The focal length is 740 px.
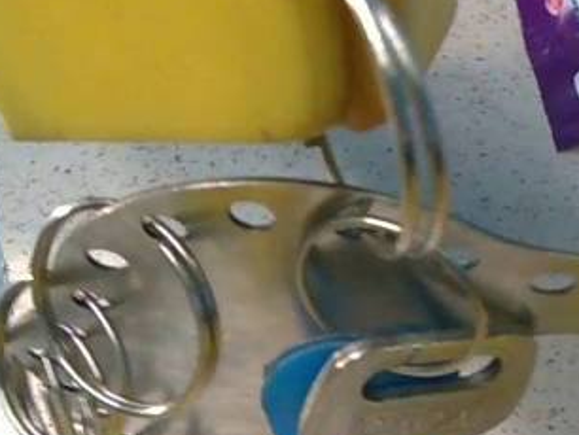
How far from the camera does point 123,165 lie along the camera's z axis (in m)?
0.370

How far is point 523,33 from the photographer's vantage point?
40.9cm

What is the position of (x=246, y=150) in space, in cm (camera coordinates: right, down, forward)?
(-2.0, -3.2, 36.8)

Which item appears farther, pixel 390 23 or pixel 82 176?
pixel 82 176

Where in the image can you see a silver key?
[415,392]

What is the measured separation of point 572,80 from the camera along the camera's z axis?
0.360 meters

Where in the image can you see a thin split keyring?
(403, 91)

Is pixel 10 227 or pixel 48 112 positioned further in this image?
pixel 10 227

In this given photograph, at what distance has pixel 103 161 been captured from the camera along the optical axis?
0.374m

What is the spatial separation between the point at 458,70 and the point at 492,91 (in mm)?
24

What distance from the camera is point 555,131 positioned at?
0.350 meters

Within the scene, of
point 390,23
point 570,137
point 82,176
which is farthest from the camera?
point 82,176

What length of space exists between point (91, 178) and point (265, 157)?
8.3 cm

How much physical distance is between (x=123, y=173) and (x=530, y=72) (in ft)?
0.700

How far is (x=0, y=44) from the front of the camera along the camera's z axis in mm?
60

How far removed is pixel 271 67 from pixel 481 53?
14.81 inches

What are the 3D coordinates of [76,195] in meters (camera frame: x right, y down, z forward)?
(-0.098, -0.009, 0.359)

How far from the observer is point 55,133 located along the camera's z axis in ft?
0.211

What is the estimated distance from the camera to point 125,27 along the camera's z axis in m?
0.054
